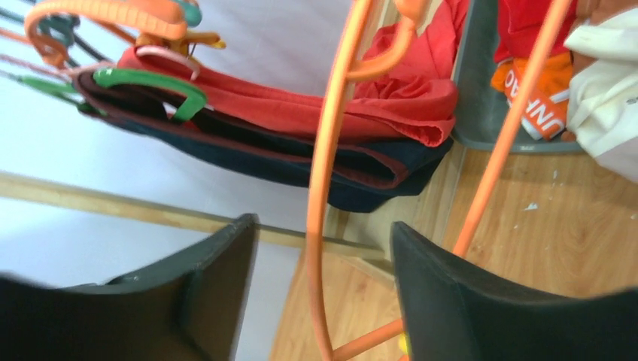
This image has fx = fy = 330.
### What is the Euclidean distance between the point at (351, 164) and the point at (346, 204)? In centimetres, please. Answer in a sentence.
My estimate is 26.6 cm.

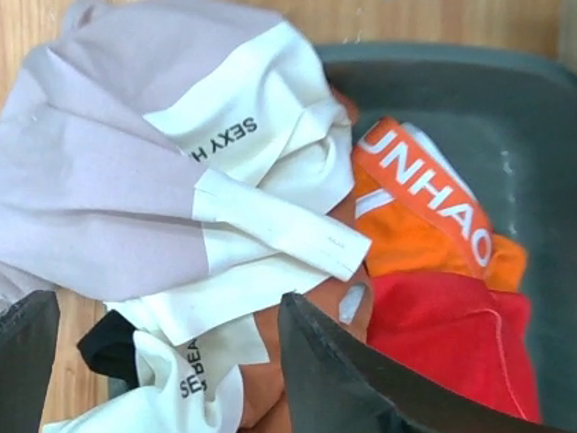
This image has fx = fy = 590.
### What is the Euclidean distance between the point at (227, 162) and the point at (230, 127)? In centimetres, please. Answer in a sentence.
My estimate is 1.6 cm.

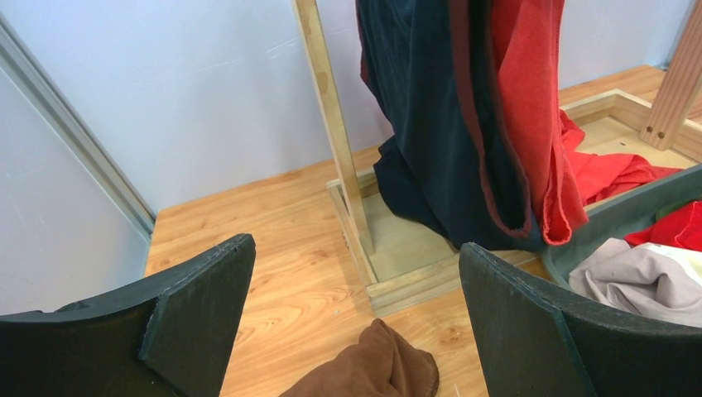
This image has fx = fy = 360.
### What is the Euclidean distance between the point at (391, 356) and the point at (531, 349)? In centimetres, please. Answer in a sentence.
My estimate is 31.3 cm.

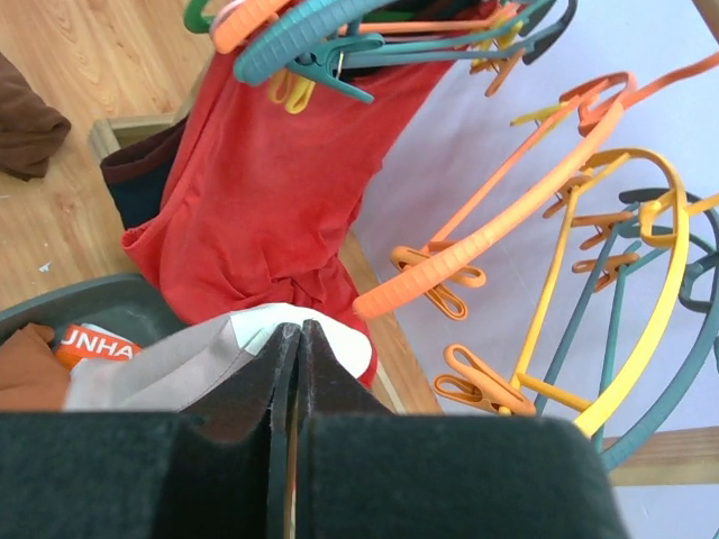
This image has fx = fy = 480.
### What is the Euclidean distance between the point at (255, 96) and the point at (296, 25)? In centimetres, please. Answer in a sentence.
My estimate is 12.0 cm.

